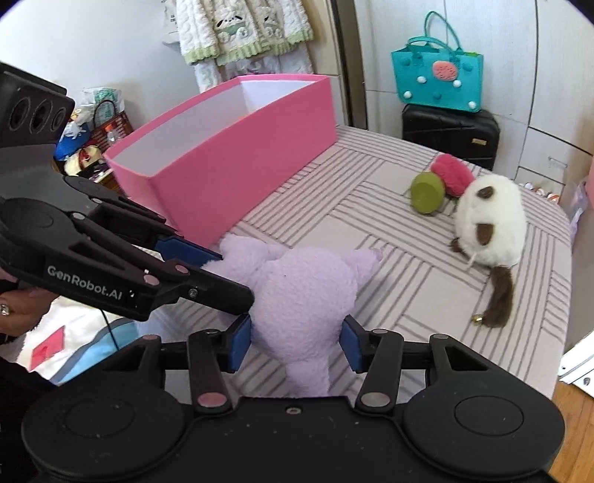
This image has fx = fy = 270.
Measured from the camera, the spot at pixel x=472, y=395 is 4.9 cm away.
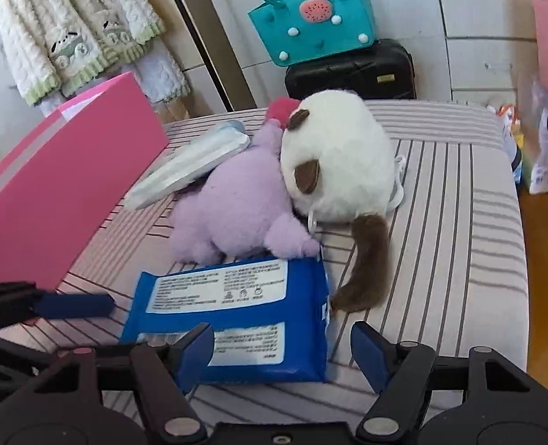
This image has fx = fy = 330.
Measured from the camera, the spot at pixel x=371, y=213 is 19.0 cm away.
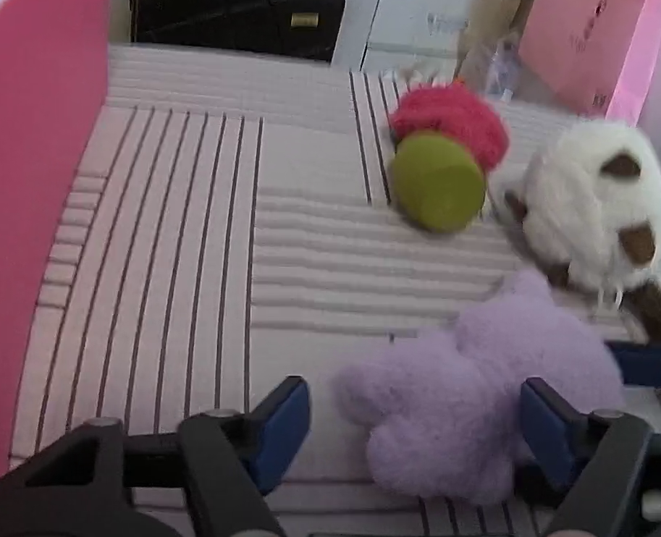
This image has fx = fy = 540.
Measured from the camera, the spot at pixel x=465, y=143 is 25.7 cm away.
